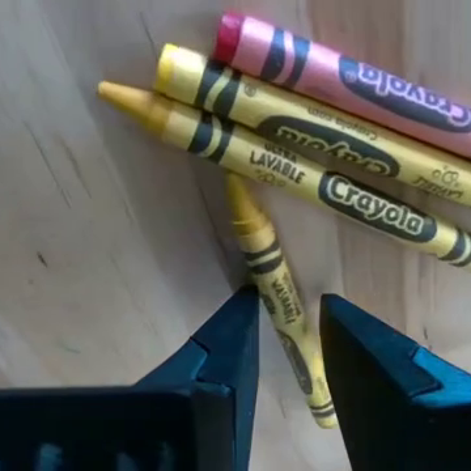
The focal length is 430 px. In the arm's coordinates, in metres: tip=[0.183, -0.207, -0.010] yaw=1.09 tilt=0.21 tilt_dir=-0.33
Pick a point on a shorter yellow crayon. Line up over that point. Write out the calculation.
Shorter yellow crayon: pixel (274, 278)
Going straight down, the gripper lands at: (298, 309)
Error right in the image ≈ -0.006 m
Error up in the image ≈ 0.012 m
Image right, in the arm's axes = (cos(yaw), sin(yaw)) = (cos(1.09), sin(1.09)) = (0.462, 0.887)
Image up, in the arm's axes = (-sin(yaw), cos(yaw)) = (-0.887, 0.462)
Move = error right * image right + error up * image up = -0.006 * (0.462, 0.887) + 0.012 * (-0.887, 0.462) = (-0.013, 0.000) m
Target = tip + move = (0.183, -0.207) + (-0.013, 0.000) = (0.170, -0.207) m
Length of the move = sqrt((-0.013)^2 + 0.000^2) = 0.013 m
Lined up before moving (within 0.02 m)? 0.013 < 0.02, so yes
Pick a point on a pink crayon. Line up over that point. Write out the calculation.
Pink crayon: pixel (420, 107)
Going straight down, the gripper lands at: (298, 309)
Error right in the image ≈ 0.021 m
Error up in the image ≈ 0.051 m
Image right, in the arm's axes = (cos(yaw), sin(yaw)) = (cos(1.09), sin(1.09)) = (0.462, 0.887)
Image up, in the arm's axes = (-sin(yaw), cos(yaw)) = (-0.887, 0.462)
Move = error right * image right + error up * image up = 0.021 * (0.462, 0.887) + 0.051 * (-0.887, 0.462) = (-0.036, 0.042) m
Target = tip + move = (0.183, -0.207) + (-0.036, 0.042) = (0.147, -0.165) m
Length of the move = sqrt((-0.036)^2 + 0.042^2) = 0.055 m
Lined up before moving (within 0.02 m)? 0.055 >= 0.02, so no
